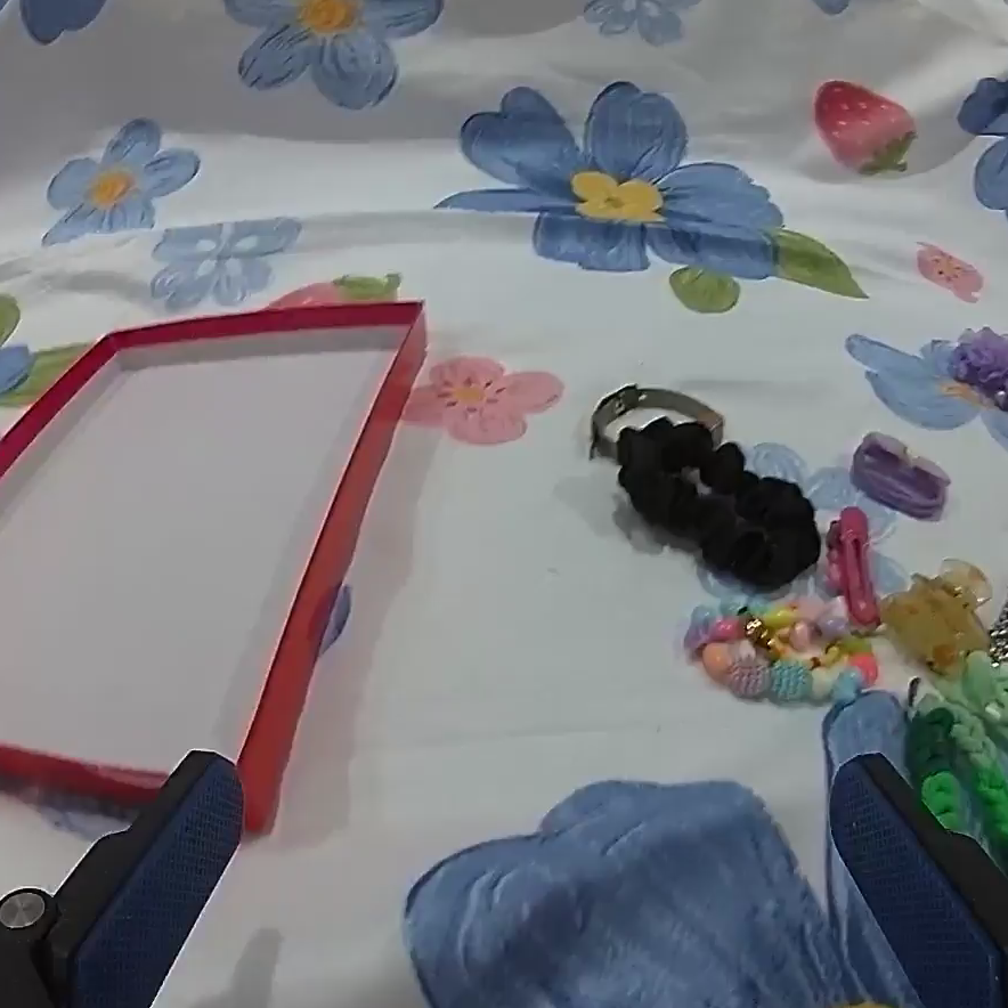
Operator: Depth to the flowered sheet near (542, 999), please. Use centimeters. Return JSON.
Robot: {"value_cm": 14.1}
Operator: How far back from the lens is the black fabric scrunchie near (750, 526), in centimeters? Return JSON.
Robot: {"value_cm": 25.3}
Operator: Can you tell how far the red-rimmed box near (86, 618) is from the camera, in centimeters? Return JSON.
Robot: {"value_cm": 23.4}
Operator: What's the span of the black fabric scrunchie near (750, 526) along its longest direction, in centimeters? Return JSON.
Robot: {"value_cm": 9.1}
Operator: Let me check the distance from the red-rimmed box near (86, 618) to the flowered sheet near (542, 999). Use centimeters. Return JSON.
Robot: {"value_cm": 21.5}
